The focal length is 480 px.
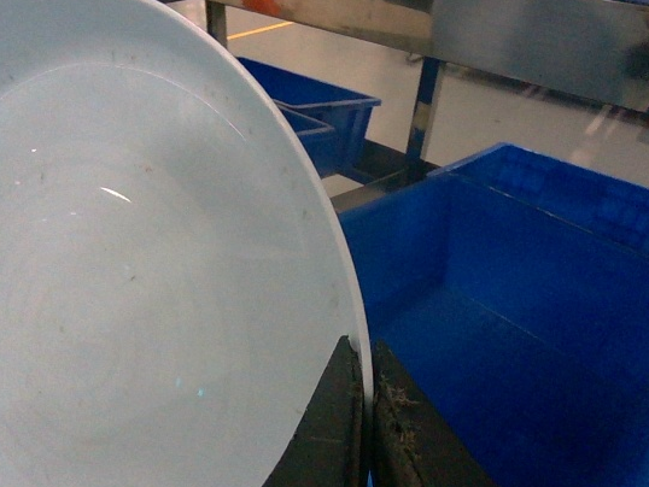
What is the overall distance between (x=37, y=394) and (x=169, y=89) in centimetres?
9.4

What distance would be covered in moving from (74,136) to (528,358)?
0.618m

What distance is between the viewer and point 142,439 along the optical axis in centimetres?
12.4

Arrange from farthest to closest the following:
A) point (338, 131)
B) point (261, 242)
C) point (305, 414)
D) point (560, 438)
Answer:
point (338, 131), point (560, 438), point (261, 242), point (305, 414)

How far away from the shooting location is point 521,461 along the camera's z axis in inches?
19.35

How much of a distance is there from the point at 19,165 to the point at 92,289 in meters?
0.043

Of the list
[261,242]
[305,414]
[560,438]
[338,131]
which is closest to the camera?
[305,414]

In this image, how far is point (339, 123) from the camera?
1.069 metres

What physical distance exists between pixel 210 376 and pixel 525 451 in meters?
0.485

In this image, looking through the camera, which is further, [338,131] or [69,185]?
[338,131]

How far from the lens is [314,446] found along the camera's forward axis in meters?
0.069

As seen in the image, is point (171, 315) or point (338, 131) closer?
point (171, 315)

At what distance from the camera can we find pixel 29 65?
12.8 cm

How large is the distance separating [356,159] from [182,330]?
1.134 metres

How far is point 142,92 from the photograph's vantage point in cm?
11.9

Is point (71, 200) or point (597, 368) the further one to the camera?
point (597, 368)

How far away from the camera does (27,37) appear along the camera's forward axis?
12.3 centimetres

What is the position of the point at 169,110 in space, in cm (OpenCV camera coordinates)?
(-3.8, -3.2, 11.6)

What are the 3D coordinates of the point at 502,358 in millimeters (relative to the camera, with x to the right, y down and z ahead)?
(226, 147, 618)

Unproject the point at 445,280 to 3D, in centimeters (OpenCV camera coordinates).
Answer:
(18.3, 5.6, 73.7)

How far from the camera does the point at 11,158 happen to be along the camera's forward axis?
0.444 ft

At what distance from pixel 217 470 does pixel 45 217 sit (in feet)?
0.274

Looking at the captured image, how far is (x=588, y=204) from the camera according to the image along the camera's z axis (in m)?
0.981
